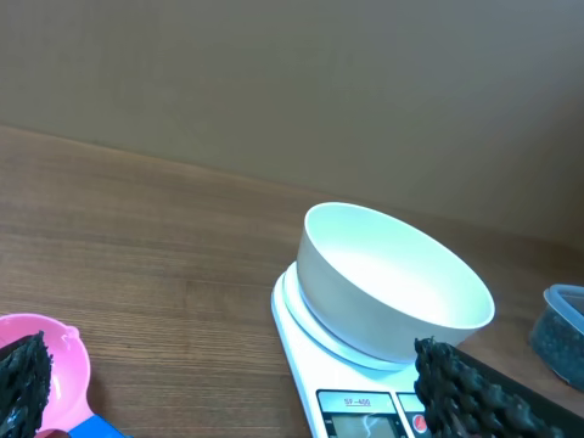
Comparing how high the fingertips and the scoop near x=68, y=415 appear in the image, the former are higher.
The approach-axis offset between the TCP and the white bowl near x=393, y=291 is 25.6 centimetres.
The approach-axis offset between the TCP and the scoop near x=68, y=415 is 7.7 centimetres.
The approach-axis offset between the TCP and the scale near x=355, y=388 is 14.4 centimetres.
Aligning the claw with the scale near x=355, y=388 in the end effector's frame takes 8.8 centimetres to the right and 17.7 centimetres down.
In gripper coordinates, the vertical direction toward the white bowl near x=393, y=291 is down.
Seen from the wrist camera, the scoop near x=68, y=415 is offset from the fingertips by 9.6 centimetres to the left.
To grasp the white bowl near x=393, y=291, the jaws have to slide right.
